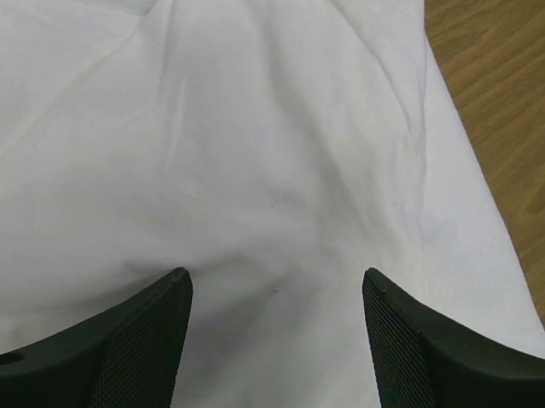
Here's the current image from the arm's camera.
**Question:** Hey, is the white cloth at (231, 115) within 0.1 m of your fingertips right now?
a: No
b: Yes
**Answer:** b

